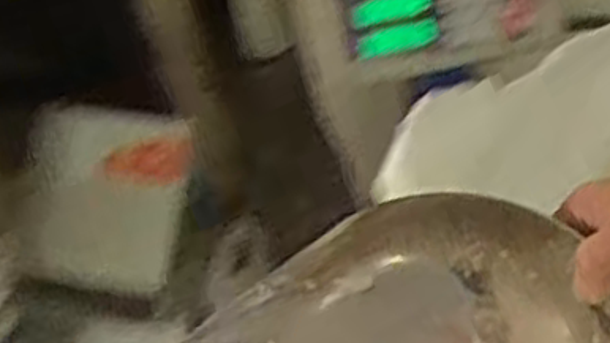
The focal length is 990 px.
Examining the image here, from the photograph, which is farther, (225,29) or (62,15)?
(225,29)

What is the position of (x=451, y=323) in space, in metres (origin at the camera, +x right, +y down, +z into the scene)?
(0.079, 0.082, 0.535)

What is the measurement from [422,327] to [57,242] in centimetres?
74.8

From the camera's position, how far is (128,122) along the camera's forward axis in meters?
1.331

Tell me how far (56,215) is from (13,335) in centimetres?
15.3

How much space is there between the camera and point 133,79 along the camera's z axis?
1488mm

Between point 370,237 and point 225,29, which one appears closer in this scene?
point 370,237

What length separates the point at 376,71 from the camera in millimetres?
993

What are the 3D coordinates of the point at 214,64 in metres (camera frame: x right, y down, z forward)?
(-0.142, -0.168, 1.557)

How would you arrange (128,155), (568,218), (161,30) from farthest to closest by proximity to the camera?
(161,30) > (128,155) > (568,218)

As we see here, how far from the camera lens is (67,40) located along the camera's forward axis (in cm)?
134.3

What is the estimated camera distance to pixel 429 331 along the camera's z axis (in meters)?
0.529

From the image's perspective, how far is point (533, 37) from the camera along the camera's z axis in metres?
1.022

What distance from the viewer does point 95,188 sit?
1188mm

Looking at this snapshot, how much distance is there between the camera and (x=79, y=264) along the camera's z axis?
1.224 metres

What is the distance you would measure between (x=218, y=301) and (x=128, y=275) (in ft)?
0.434

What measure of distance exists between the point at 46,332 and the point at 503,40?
646 millimetres

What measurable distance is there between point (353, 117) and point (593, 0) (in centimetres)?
29.8

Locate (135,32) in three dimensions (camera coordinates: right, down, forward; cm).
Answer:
(-23.7, -19.5, 139.5)

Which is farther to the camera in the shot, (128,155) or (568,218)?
(128,155)

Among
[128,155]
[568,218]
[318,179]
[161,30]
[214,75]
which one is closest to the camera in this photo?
[568,218]

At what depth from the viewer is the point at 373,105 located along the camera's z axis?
0.997m

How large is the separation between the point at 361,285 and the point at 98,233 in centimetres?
74.7
